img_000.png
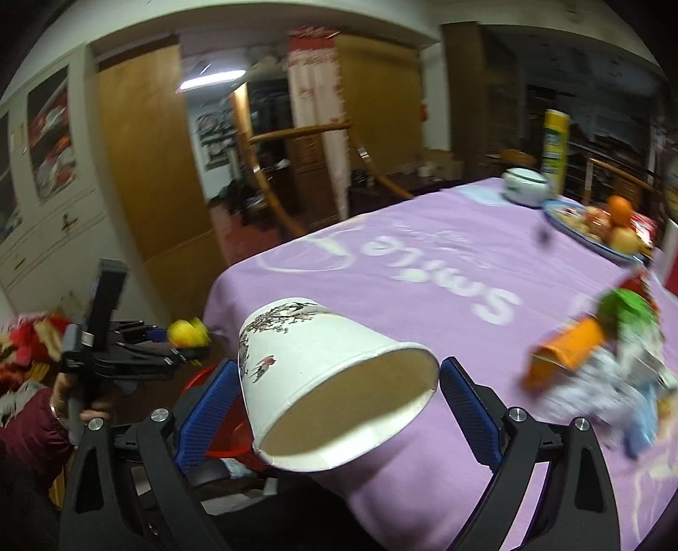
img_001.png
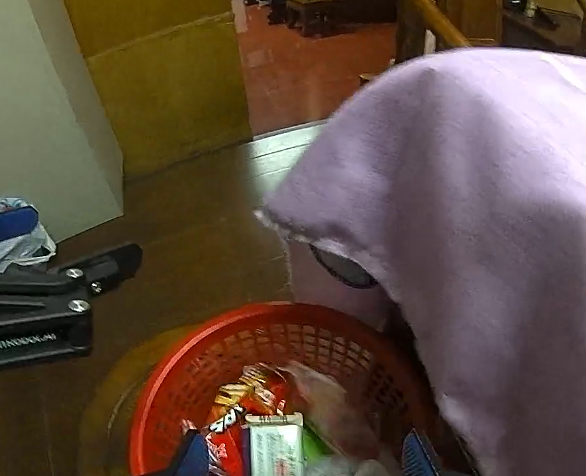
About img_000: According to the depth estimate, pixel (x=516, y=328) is 0.201 m from the camera.
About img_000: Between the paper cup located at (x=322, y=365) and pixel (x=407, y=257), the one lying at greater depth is pixel (x=407, y=257).
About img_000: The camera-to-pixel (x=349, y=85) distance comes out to 1.446 m.
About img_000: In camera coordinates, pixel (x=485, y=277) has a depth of 0.263 m.
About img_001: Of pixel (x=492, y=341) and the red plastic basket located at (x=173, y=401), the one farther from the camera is the red plastic basket located at (x=173, y=401).
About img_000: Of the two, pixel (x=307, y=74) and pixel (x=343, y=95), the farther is pixel (x=343, y=95).
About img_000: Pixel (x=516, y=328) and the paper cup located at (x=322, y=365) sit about 0.209 m from each other.
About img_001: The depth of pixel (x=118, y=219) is 1.208 m.
